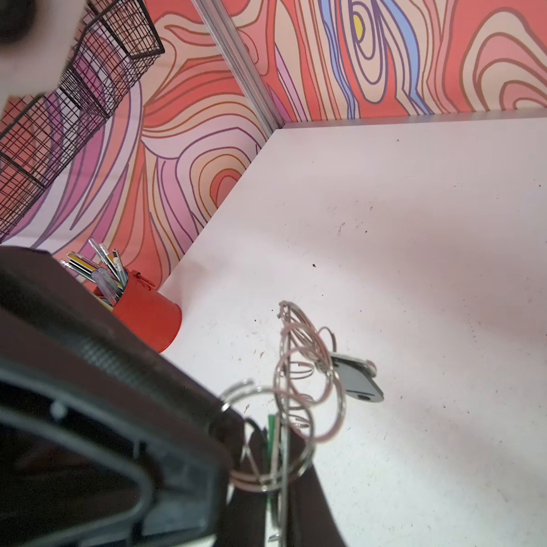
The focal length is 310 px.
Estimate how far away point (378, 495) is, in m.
0.269
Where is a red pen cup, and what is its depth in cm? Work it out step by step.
Location: (149, 314)
Edges: (124, 291), (175, 336)
Span in pixels = √((175 - 124)² + (336 - 291)²) = 68 px
Real span ≈ 10.8 cm
Distance from the camera = focal length · real span / span in pixels = 310 · 10.8 / 68 = 49.2 cm
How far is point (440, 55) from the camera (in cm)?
43.4
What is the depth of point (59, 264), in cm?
9.0
